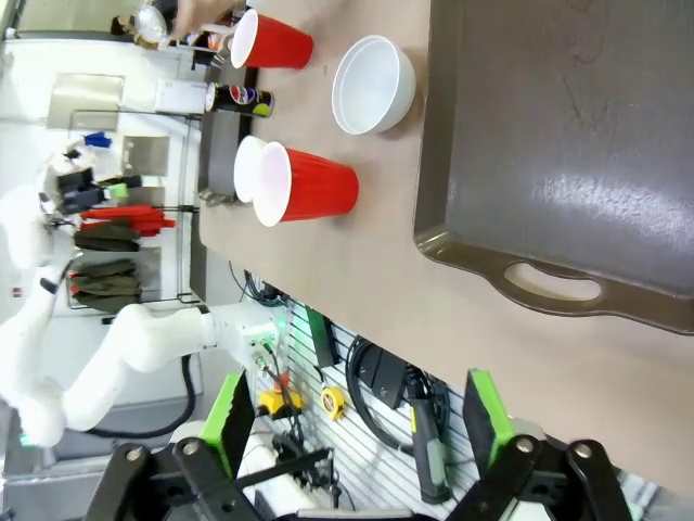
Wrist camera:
> Is pixel x=265, y=208 further back in the scene than pixel x=648, y=223? Write 1 for yes and 0 for no.
1
> What's the front-to-back distance from pixel x=502, y=275 to pixel x=215, y=119, relative to the camera (cm)?
64.0 centimeters
> Which is closer: the grey-white bowl at x=374, y=83, pixel x=350, y=505?
the grey-white bowl at x=374, y=83
